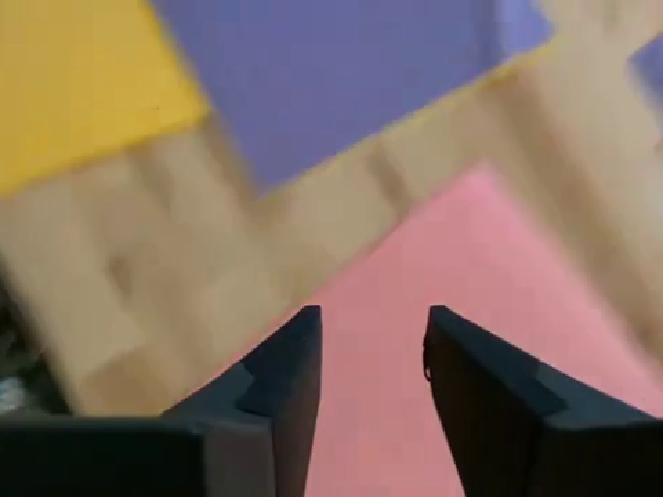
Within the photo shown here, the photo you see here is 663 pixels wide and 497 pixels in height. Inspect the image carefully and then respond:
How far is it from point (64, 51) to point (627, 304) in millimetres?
393

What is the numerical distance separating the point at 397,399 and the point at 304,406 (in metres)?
0.211

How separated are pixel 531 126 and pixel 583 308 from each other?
0.122 m

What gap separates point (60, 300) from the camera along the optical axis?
10.70 inches

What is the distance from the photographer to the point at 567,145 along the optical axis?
29.0cm

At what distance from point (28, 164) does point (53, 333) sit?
105mm

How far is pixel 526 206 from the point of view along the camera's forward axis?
285 mm

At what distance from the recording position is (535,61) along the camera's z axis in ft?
0.961

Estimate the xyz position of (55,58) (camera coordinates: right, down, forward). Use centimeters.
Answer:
(-17.4, -12.0, 28.2)

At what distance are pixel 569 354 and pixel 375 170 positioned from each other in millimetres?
169

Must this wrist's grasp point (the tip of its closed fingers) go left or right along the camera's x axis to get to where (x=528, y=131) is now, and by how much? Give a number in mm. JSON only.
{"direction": "right", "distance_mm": 116}

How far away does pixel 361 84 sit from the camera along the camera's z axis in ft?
0.942

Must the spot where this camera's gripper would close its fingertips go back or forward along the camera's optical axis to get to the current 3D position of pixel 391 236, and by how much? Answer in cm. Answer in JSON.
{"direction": "forward", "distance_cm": 17.2}

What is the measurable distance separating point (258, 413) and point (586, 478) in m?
0.039

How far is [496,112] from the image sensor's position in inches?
11.39

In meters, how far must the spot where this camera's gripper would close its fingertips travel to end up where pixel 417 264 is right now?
0.176

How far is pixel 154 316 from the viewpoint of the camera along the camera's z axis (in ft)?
0.895

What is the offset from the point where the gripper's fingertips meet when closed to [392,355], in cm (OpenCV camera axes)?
(2.6, 4.7, 16.6)

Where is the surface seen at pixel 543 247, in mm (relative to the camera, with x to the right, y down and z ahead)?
(135, 0, 284)

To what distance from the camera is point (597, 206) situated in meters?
0.287

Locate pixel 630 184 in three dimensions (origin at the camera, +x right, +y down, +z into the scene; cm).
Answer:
(19.6, -4.2, 28.9)

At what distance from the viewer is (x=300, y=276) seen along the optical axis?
0.278m
